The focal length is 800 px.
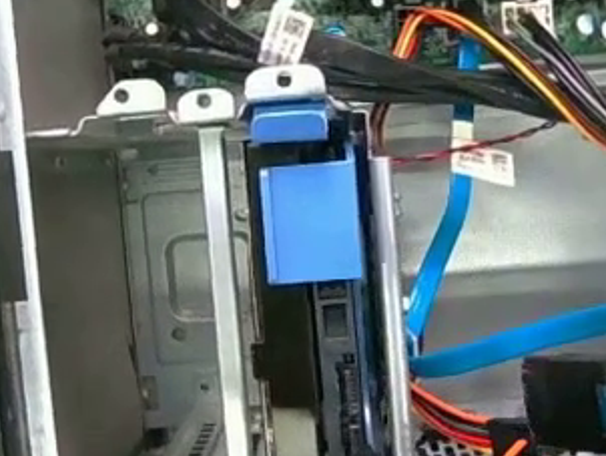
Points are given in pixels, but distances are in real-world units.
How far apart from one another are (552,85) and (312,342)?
0.130m

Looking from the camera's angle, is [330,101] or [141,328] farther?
[141,328]

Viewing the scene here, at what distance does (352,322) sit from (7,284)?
76 mm

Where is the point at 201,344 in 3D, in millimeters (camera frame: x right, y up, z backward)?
(-42, -48, -336)

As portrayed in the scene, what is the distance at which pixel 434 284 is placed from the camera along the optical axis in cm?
26.8

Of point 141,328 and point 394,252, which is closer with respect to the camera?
point 394,252

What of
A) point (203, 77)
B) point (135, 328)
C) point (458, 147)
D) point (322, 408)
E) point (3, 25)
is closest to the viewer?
point (3, 25)

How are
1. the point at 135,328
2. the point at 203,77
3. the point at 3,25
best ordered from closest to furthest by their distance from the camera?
1. the point at 3,25
2. the point at 203,77
3. the point at 135,328

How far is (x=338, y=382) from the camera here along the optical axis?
7.31 inches

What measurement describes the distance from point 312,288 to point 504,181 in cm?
11.5

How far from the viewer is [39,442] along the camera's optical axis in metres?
0.175

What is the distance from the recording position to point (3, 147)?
0.168 meters

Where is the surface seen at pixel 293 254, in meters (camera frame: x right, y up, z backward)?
(-0.002, -0.006, -0.178)

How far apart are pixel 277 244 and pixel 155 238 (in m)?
0.165

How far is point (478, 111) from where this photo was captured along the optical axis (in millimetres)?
276

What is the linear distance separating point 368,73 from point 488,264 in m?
0.123

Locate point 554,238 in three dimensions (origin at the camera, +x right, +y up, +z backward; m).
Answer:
(0.106, -0.004, -0.334)

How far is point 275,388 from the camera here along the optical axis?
18.6cm

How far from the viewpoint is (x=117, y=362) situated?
29.9cm

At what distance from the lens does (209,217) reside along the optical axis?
7.13 inches

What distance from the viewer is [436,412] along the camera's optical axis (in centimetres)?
23.9

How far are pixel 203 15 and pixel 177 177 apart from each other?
0.299ft
